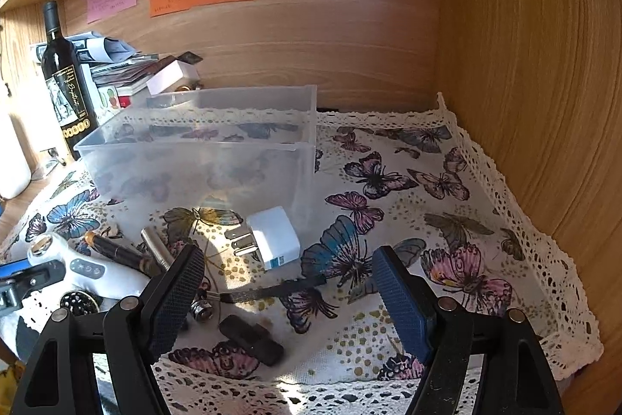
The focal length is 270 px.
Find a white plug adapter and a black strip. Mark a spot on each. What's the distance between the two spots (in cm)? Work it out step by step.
White plug adapter: pixel (270, 237), depth ~ 17.9 cm
Black strip: pixel (277, 290), depth ~ 17.6 cm
Offset across the image ~ 3.8 cm
Depth offset = 17.9 - 17.6 = 0.3 cm
Distance = sqrt(offset across the image**2 + depth offset**2) = sqrt(3.8**2 + 0.3**2) = 3.8 cm
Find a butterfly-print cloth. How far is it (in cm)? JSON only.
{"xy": [379, 173], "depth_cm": 28.4}
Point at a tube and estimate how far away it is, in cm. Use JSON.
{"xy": [117, 248], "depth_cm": 18.7}
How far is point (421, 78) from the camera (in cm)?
40.1
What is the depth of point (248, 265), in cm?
19.5
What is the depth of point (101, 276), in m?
0.159
